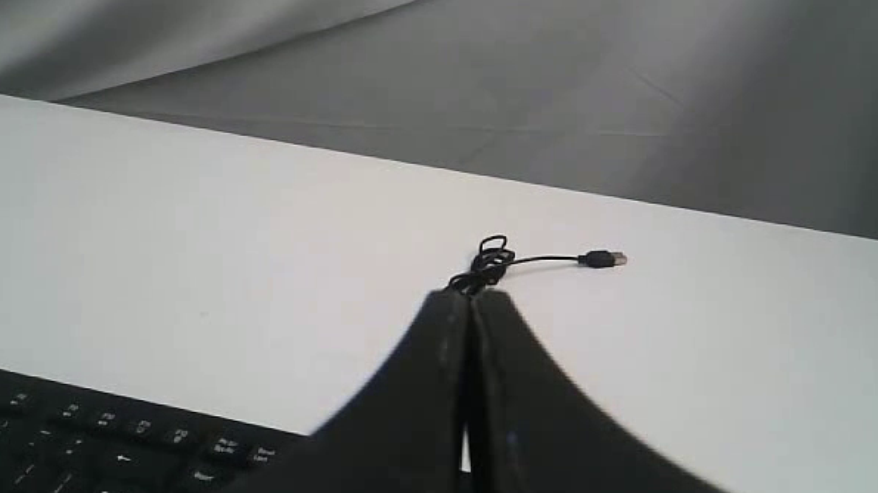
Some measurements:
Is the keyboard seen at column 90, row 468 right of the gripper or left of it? left
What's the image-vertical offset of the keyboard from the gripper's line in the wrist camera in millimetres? down by 161
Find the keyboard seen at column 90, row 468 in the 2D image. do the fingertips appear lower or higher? higher
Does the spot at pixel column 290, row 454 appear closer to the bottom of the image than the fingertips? yes
